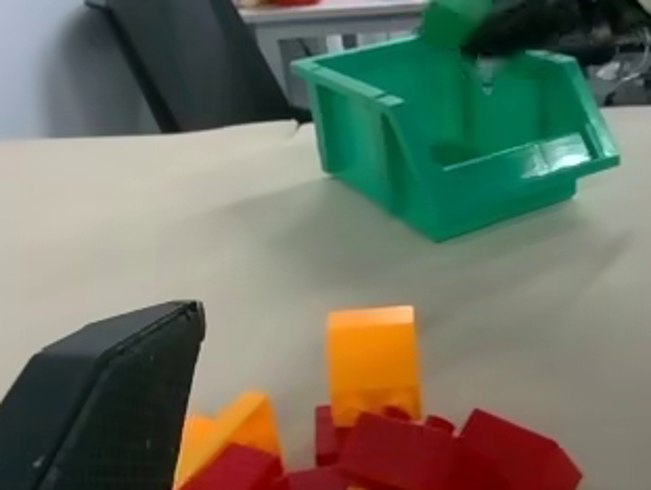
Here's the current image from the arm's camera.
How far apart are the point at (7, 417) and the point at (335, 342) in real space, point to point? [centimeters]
22.4 centimetres
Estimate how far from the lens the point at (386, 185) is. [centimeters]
50.6 centimetres
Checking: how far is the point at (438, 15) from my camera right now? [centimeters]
49.0 centimetres
